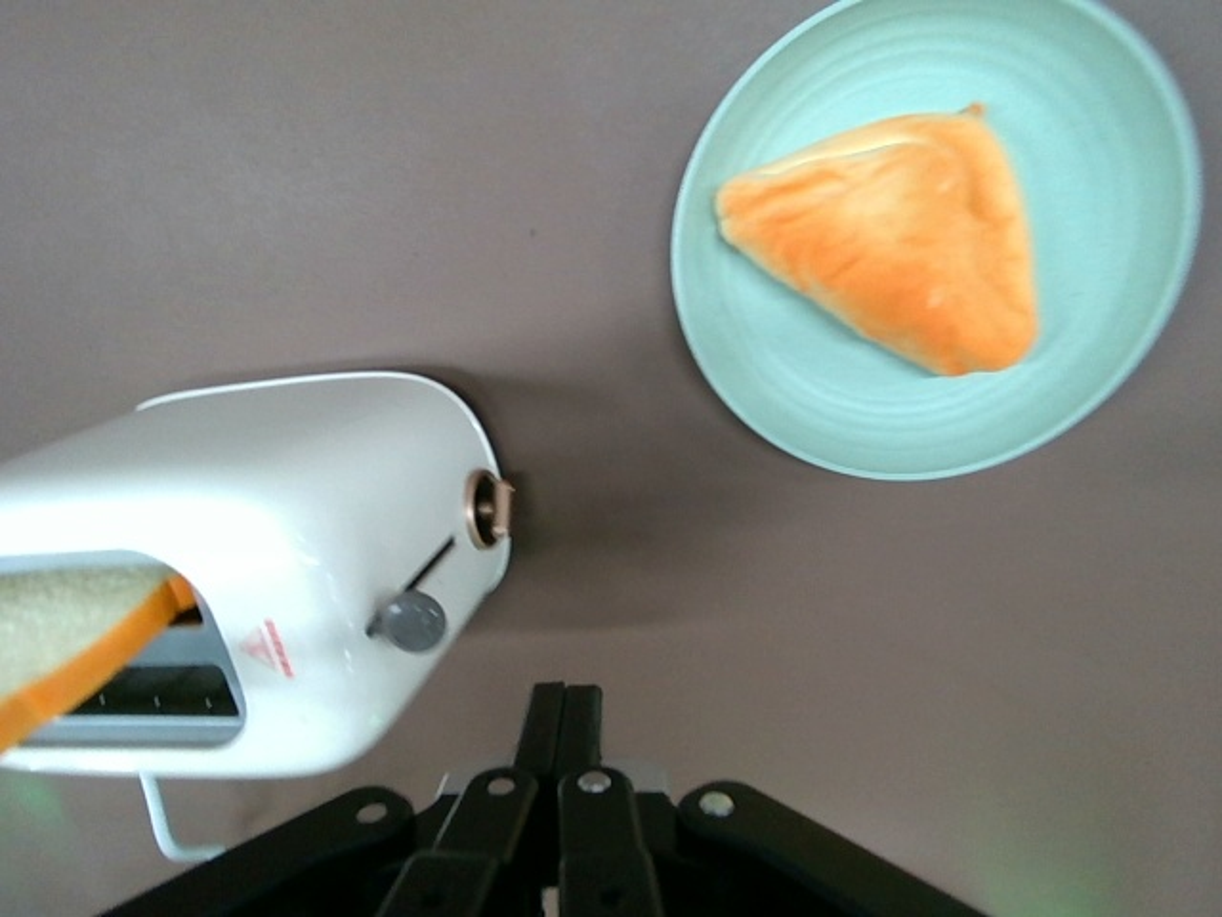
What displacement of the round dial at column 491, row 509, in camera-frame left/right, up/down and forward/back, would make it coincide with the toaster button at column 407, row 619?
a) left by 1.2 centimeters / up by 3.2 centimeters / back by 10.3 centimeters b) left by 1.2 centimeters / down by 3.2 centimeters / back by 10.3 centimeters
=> b
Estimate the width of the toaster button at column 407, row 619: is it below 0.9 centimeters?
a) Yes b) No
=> b
